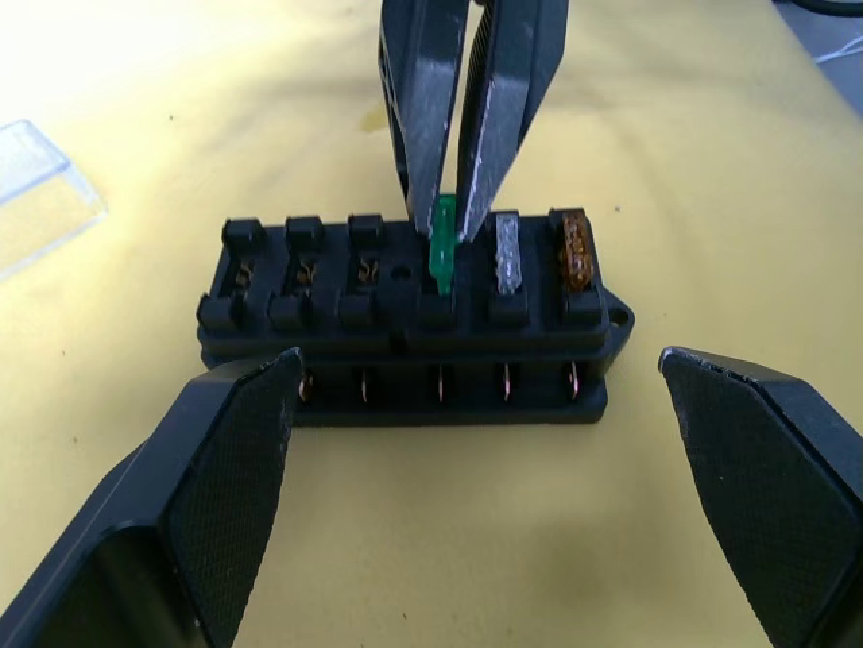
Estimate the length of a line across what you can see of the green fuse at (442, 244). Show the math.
Physical size ≈ 2.0 cm
Edge pixels: (439, 292), (447, 194)
Size in the image = √((447 - 439)² + (292 - 194)²) = 98 px
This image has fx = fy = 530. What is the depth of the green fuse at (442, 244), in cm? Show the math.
Distance from the camera = focal length · physical size / size in the image = 530 · 2.0 / 98 = 10.8 cm
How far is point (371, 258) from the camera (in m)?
0.126
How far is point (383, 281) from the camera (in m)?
0.120
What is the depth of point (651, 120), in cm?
18.5
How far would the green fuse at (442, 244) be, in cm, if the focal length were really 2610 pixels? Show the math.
Distance from the camera = focal length · physical size / size in the image = 2610 · 2.0 / 98 = 53.3 cm
